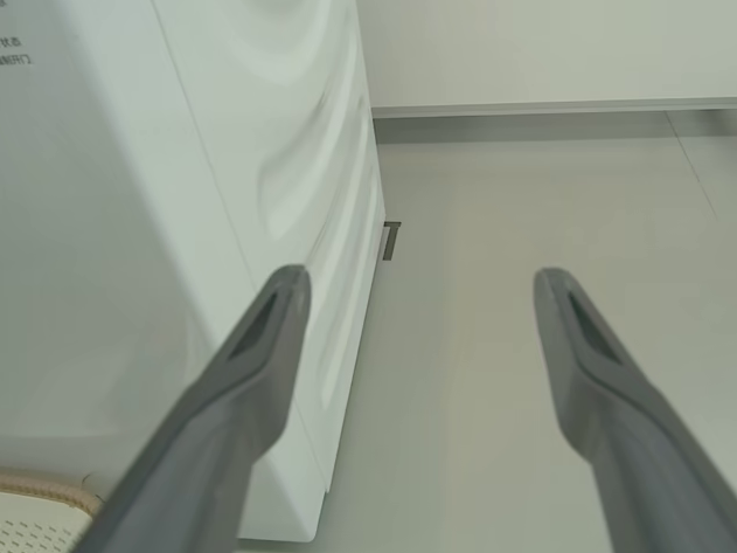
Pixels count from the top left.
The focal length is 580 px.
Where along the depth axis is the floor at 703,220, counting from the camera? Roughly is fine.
726 millimeters
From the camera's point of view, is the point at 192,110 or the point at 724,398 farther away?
The point at 724,398
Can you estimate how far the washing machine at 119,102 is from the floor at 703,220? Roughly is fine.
739 millimeters
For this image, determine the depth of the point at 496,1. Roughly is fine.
751 millimeters
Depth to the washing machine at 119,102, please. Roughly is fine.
214 millimeters
